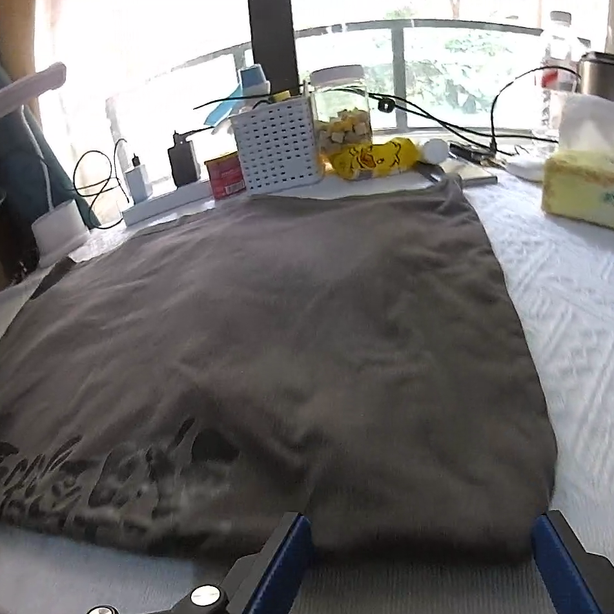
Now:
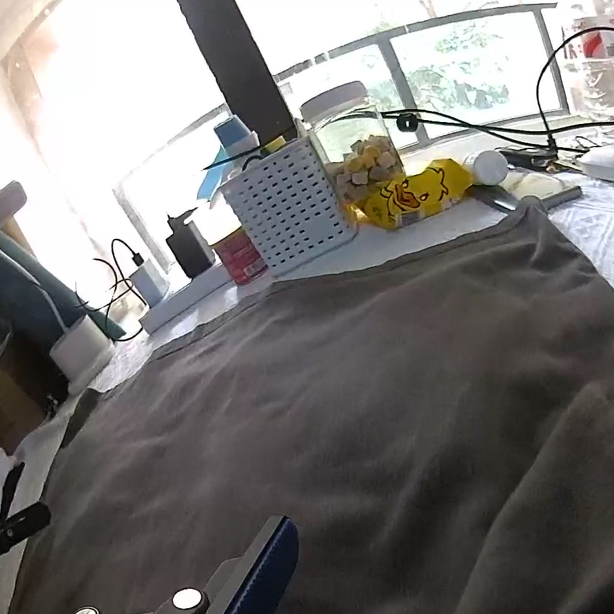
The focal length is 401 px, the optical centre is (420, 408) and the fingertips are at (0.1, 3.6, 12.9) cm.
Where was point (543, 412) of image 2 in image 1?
[415, 271]
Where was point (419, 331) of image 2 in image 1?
[348, 228]
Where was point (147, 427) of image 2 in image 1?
[123, 279]
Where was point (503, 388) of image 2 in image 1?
[392, 258]
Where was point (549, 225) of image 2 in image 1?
[458, 193]
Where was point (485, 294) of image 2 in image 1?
[399, 218]
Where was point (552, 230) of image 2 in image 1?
[460, 196]
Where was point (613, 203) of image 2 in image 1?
[515, 190]
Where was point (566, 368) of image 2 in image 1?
[436, 257]
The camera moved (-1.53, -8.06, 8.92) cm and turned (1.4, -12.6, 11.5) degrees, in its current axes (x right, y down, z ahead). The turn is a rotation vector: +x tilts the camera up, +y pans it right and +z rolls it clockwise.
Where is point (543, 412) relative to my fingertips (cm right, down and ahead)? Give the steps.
In image 1: (415, 271)
Lens distortion: small
Without the rotation = (415, 271) rotated by (-1.4, 12.6, -11.5) degrees = (477, 275)
Parallax in y = 275 - 412 = -137 px
Pixels from centre = 275 - 408 = -133 px
Depth = (focal length * move down - pixels from centre * move ahead) / parallax = (401 * (-8.06) - (-133) * 8.92) / (-137) = (-3232.06 - (-1186.36)) / (-137) = -2045.7 / (-137) = 14.9 cm
Right of the camera: about 4.8 cm
Down from the camera: about 0.1 cm
Offset = (right, down, depth) - fingertips = (4.8, 0.1, 14.9) - (0.1, 3.6, 12.9) = (4.7, -3.5, 2.0) cm
Is that point where the fingertips would close? no
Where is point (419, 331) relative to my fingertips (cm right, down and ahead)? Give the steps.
In image 1: (348, 228)
Lens distortion: too large to triangulate
Depth: about 19.2 cm
Right of the camera = (x - centre x) * depth / focal length = (419 - 420) * 19.2 / 401 = 0.0 cm
Down from the camera = (y - centre y) * depth / focal length = (331 - 408) * 19.2 / 401 = -3.7 cm
Offset = (right, down, depth) - fingertips = (0.0, -3.7, 19.2) - (0.1, 3.6, 12.9) = (-0.1, -7.3, 6.3) cm
Is that point where the fingertips would close? no
